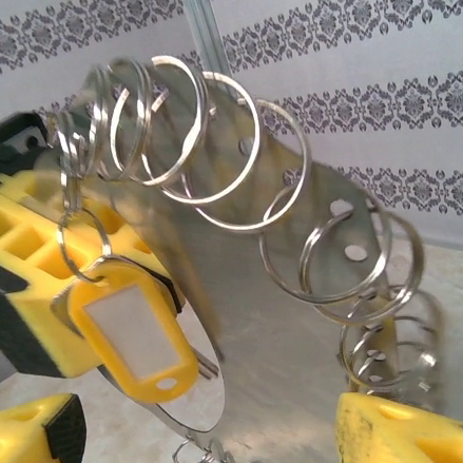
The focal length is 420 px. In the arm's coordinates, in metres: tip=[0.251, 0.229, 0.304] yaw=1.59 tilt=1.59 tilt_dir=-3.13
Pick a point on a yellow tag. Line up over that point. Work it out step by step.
Yellow tag: at (123, 313)
Going straight down, the gripper lands: below the picture
Offset right in the picture ≈ -0.015 m
Offset up in the picture ≈ 0.016 m
Picture right, in the arm's axes = (cos(yaw), sin(yaw)) = (cos(1.59), sin(1.59)) = (-0.019, 1.000)
Picture up, in the arm's axes = (-sin(yaw), cos(yaw)) = (-1.000, -0.019)
Move = offset right · picture right + offset up · picture up = -0.015 · (-0.019, 1.000) + 0.016 · (-1.000, -0.019) = (-0.016, -0.015) m
Goal = tip + move = (0.251, 0.229) + (-0.016, -0.015) = (0.235, 0.214) m
Length of the move = √((-0.016)² + (-0.015)²) = 0.022 m
Lined up before the move (within 0.02 m)? 0.022 ≥ 0.02, so no
